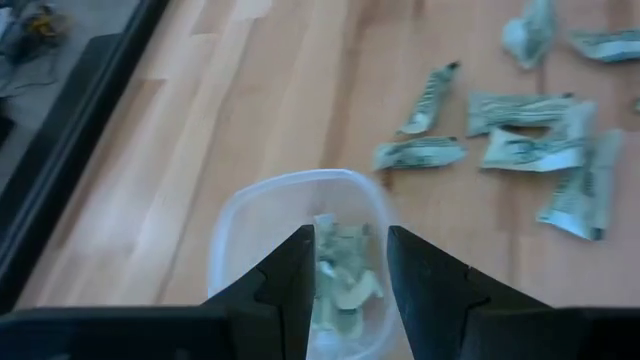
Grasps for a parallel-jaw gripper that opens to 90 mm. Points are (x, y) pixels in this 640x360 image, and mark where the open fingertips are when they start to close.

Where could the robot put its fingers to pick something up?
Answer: [[388, 124], [454, 122]]

